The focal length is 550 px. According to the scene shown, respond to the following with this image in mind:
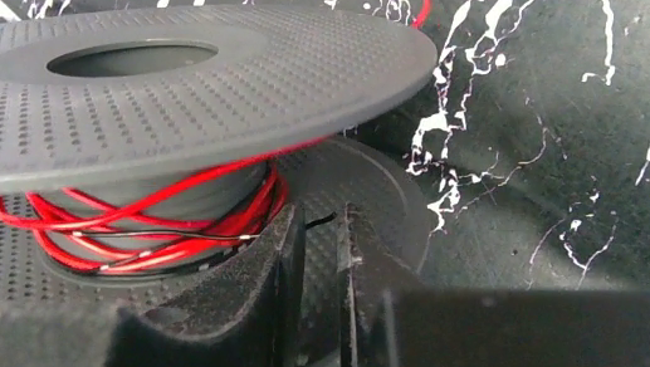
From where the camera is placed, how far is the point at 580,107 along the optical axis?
0.206 meters

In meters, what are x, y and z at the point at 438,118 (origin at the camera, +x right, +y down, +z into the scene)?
(0.051, -0.029, 0.243)

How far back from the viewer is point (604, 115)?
0.201m

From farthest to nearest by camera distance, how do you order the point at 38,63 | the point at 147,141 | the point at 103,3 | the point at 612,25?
the point at 103,3
the point at 612,25
the point at 38,63
the point at 147,141

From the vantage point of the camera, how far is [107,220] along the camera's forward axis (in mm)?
161

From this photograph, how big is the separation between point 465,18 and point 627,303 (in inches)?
8.47

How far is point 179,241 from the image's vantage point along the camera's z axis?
0.558ft

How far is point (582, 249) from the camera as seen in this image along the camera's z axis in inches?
8.35

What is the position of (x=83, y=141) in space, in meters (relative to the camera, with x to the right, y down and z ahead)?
(-0.050, -0.009, 0.115)

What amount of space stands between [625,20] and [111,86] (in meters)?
0.178

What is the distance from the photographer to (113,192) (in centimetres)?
16.1

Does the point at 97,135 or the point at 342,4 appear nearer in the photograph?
the point at 97,135

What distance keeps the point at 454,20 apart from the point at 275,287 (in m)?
0.171

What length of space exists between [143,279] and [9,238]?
0.185 ft

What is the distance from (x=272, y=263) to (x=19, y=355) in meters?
0.069

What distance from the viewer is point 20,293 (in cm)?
16.8

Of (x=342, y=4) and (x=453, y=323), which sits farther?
(x=342, y=4)

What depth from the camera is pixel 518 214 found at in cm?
22.6

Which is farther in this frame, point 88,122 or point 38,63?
point 38,63

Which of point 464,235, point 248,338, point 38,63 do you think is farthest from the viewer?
point 464,235

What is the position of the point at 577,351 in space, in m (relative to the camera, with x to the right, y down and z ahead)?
(0.015, 0.010, 0.032)

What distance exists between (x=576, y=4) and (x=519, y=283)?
115 mm

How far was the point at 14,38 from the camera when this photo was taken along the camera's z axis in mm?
193
